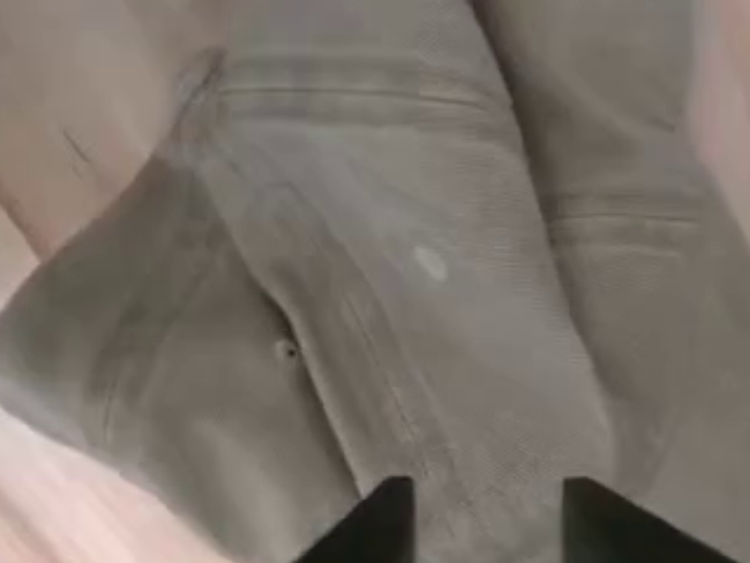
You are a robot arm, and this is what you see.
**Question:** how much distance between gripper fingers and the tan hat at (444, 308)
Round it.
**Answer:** It's 8 centimetres.

